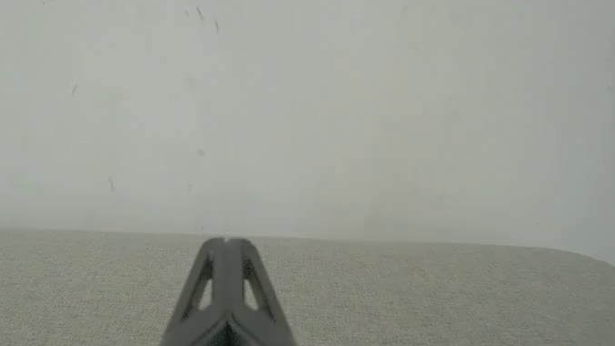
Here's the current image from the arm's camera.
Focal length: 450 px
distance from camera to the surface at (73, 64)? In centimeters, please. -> 50.6 centimeters
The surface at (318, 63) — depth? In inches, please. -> 20.7 inches
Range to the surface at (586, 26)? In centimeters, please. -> 52.7 centimeters
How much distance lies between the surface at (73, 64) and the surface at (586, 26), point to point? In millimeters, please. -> 569 millimeters
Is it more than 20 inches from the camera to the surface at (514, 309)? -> no
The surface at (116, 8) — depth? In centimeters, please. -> 48.2 centimeters
